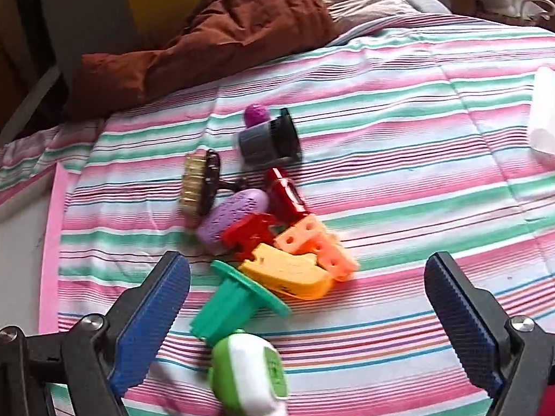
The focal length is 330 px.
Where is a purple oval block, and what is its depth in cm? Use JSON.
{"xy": [249, 201], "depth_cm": 29.6}
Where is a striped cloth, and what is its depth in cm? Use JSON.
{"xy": [411, 113], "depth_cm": 38.0}
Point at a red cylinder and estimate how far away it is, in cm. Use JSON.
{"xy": [288, 206], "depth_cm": 29.1}
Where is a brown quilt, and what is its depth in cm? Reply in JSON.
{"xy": [267, 12], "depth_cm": 51.8}
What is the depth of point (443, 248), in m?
0.255
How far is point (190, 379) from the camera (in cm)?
20.0
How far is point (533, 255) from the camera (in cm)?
22.6
